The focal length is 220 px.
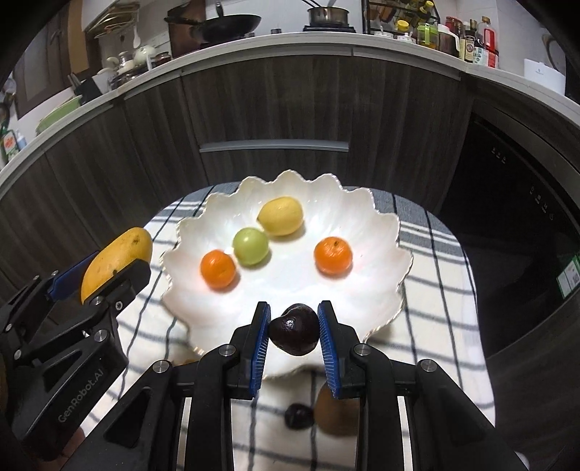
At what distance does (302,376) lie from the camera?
0.669 ft

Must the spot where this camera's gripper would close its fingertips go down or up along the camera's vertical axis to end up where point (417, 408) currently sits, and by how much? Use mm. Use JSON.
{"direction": "down", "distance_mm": 17}

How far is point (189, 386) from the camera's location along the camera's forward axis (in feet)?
0.204

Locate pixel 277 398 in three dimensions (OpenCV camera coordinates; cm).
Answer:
(-1.6, 15.0, 18.9)

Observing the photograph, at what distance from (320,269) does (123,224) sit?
40.61 inches

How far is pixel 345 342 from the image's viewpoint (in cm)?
8.5

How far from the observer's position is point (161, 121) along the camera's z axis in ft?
2.276

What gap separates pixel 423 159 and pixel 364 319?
2.302ft

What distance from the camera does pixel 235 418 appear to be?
0.173m

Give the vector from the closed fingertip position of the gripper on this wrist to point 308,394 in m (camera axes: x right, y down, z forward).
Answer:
(0.014, 0.109, 0.062)

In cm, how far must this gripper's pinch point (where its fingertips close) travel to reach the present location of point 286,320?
2.3

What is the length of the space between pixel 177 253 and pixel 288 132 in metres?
0.619

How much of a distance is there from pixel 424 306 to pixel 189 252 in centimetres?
31.2

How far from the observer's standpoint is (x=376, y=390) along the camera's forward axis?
0.187 feet

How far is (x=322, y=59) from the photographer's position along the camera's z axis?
47.9 cm

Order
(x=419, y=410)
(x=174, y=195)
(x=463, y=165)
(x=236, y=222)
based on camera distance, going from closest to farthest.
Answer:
1. (x=419, y=410)
2. (x=236, y=222)
3. (x=463, y=165)
4. (x=174, y=195)

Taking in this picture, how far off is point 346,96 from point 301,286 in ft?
2.013

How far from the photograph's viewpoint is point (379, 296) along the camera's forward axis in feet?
0.722

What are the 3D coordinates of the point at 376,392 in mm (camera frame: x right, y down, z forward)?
(26, 45, 56)

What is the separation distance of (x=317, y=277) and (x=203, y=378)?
0.736 ft

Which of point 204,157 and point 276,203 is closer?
point 276,203

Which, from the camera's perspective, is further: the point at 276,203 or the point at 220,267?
the point at 276,203

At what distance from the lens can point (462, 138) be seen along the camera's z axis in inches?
20.25

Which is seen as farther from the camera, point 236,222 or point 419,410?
point 236,222

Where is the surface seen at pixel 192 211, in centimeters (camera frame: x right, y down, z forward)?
(-19.6, -7.5, 40.0)

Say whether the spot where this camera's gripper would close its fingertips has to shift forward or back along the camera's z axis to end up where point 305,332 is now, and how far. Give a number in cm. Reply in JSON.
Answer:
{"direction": "back", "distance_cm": 2.4}

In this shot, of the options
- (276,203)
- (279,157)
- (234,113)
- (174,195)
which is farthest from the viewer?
(174,195)
